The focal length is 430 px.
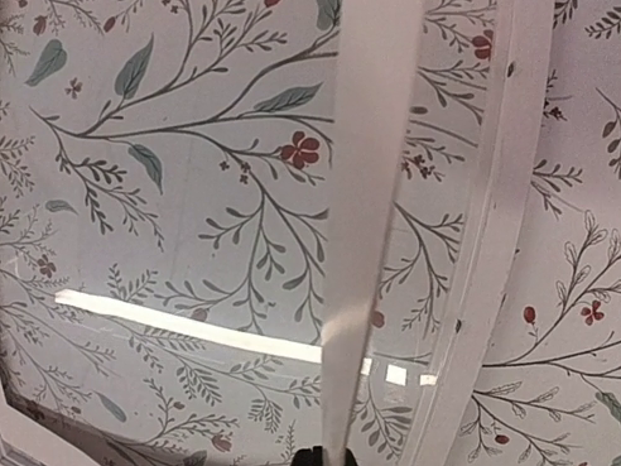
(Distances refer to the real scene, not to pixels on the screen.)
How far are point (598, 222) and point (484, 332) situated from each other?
0.235 feet

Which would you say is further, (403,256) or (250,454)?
(250,454)

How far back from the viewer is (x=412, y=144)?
6.66 inches

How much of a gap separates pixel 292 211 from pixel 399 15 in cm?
9.2

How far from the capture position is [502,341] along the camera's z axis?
0.588 feet

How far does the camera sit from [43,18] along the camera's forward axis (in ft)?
0.612

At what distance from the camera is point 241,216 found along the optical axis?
189mm

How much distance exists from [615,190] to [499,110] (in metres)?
0.065

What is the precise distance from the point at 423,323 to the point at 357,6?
0.136 metres

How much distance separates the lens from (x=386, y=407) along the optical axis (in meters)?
0.197

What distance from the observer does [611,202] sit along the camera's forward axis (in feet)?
0.515

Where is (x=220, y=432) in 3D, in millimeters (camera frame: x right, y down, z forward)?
(-51, 111, 219)

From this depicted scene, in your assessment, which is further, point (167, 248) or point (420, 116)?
point (167, 248)

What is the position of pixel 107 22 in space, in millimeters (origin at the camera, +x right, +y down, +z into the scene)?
(-100, -105, 181)

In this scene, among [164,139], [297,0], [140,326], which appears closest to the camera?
[297,0]

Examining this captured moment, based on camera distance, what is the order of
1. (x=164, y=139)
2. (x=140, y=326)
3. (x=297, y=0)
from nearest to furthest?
(x=297, y=0), (x=164, y=139), (x=140, y=326)

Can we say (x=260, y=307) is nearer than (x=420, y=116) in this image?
No

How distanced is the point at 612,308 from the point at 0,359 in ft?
1.247

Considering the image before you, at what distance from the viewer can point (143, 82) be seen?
184 millimetres

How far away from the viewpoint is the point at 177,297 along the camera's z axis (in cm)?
20.4

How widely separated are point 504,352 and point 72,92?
9.78 inches

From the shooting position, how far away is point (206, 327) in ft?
0.673

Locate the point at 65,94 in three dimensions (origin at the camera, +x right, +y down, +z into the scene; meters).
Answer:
(-0.128, -0.073, 0.193)
